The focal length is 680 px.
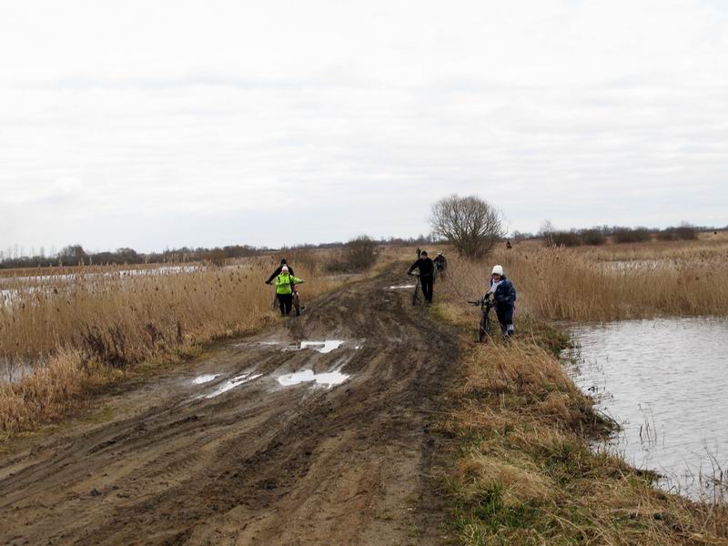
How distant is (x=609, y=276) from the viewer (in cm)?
2227

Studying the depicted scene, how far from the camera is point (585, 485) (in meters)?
6.27

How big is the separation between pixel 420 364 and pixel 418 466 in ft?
19.4

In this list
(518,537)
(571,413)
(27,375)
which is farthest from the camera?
(27,375)

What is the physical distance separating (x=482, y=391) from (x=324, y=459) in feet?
12.7

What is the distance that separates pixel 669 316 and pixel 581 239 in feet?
139

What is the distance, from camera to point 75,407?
9.88 metres

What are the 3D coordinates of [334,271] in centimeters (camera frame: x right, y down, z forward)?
(-213, -10, 4938)

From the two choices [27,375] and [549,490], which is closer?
[549,490]

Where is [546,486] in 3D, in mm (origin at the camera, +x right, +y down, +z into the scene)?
(1584, 1852, 5941)

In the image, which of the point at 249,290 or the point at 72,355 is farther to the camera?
the point at 249,290

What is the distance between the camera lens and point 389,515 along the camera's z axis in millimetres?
5613

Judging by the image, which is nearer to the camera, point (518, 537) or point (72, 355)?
point (518, 537)

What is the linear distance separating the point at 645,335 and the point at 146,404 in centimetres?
1331

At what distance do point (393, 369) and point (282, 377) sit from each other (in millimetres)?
2006

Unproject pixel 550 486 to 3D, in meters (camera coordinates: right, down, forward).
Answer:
(1.63, 1.87, 6.00)

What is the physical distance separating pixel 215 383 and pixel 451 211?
35796mm

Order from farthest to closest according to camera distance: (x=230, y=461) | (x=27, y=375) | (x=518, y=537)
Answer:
(x=27, y=375) → (x=230, y=461) → (x=518, y=537)

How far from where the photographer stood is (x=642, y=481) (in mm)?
6477

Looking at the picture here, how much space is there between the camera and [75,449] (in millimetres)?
7777

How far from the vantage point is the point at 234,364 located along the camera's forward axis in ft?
43.7

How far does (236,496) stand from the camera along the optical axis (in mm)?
6066

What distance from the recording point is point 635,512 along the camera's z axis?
535cm
